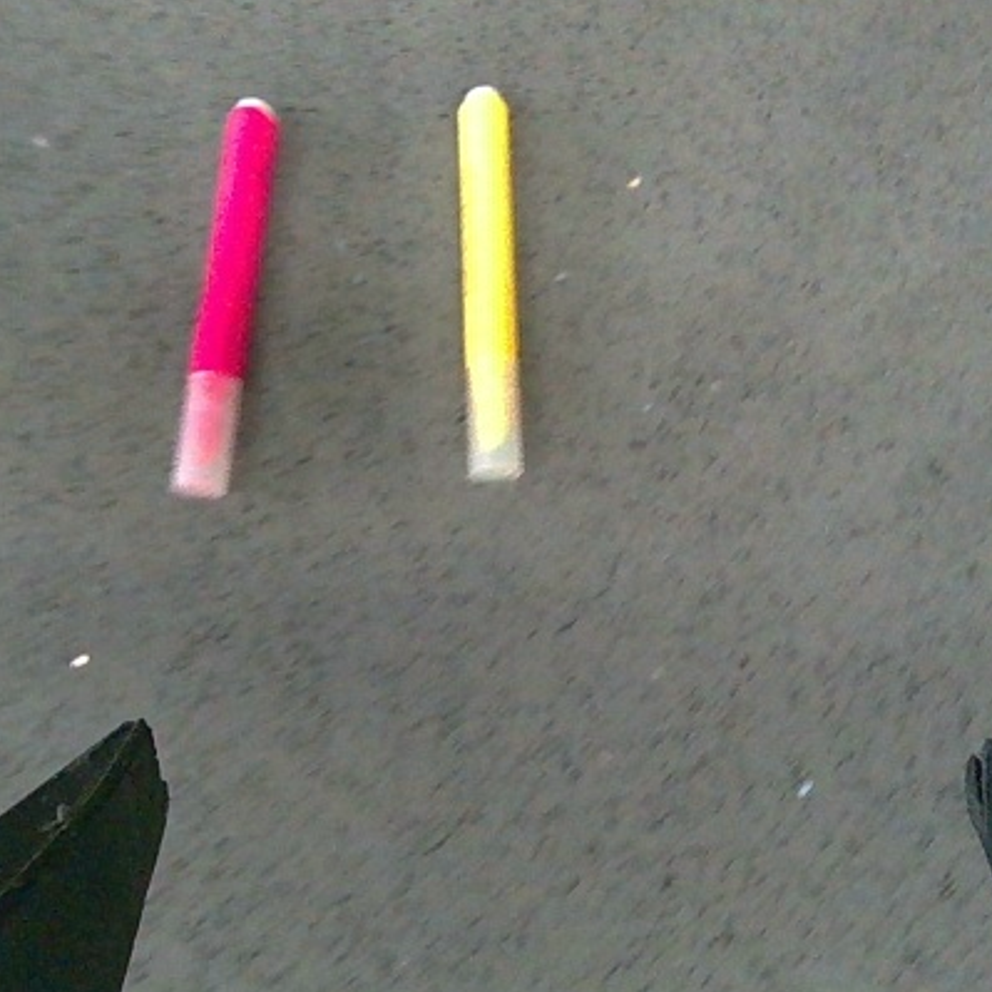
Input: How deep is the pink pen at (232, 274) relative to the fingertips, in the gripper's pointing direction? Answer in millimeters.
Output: 227 mm or so.
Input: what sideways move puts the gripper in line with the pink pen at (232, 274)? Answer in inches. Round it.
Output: Probably 3 in left.
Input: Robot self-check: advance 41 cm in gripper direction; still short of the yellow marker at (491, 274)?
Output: No
